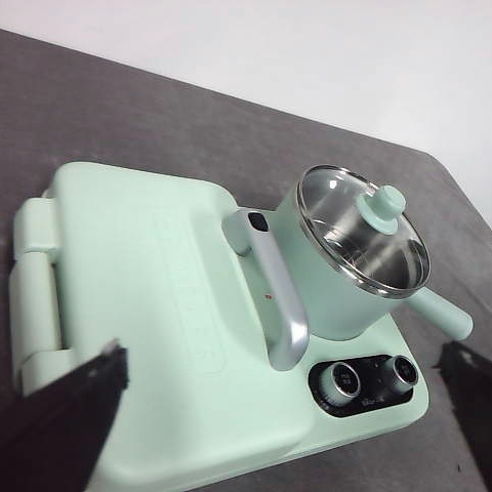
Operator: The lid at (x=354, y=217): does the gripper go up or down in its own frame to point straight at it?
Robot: It's down in the gripper's frame.
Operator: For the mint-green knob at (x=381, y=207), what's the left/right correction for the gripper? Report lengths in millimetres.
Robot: It comes to 86 millimetres right.
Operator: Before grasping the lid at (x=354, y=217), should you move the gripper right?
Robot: Yes
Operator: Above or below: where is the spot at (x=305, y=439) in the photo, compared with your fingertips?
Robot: In the photo, the spot at (x=305, y=439) is below the fingertips.
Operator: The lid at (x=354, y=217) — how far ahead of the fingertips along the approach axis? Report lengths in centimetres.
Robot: It's 31.3 centimetres.
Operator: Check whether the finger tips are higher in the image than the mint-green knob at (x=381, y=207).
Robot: No.
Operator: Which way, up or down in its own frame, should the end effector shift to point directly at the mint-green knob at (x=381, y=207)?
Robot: You'd move down.
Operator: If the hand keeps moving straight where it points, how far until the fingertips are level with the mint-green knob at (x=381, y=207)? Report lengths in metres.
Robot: 0.303 metres ahead.
